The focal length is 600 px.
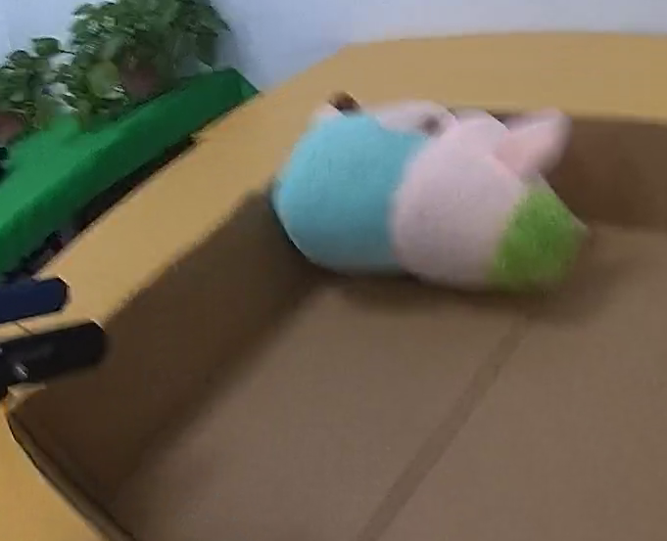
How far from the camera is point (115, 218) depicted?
73.4 cm

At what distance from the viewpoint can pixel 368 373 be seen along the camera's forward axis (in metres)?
0.328

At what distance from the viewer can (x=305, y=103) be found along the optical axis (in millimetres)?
842

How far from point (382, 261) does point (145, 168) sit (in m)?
1.032

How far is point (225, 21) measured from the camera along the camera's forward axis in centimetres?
127.0

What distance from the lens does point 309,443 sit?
303mm

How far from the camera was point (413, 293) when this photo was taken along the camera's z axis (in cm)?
37.3

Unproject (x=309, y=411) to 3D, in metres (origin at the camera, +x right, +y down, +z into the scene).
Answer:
(-0.015, 0.075, 0.322)

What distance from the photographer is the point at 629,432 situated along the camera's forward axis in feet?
0.779

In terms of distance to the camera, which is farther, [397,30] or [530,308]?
[397,30]

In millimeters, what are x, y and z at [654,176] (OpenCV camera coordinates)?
(193, -64, 332)

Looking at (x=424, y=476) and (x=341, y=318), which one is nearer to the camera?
(x=424, y=476)

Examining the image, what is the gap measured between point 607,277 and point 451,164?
11.6 cm

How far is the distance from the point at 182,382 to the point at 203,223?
267 millimetres

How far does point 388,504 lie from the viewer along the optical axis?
25.6 centimetres

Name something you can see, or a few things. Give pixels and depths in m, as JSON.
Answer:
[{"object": "shallow open cardboard box", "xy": [589, 457], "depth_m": 0.235}]

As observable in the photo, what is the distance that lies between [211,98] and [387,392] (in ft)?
3.743

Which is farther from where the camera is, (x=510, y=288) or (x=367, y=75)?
(x=367, y=75)
